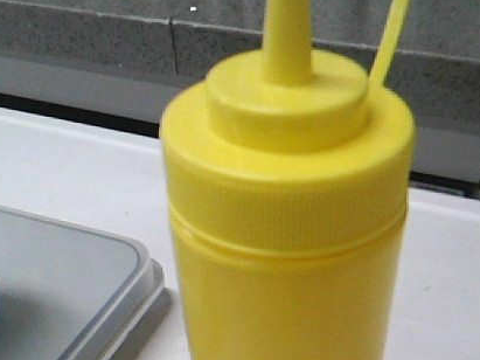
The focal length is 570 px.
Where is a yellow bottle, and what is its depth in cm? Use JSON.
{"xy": [289, 147], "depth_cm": 12.3}
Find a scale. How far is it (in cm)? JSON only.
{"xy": [81, 289], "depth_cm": 27.6}
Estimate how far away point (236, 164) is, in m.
0.121
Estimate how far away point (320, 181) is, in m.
0.118
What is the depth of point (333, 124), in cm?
12.4
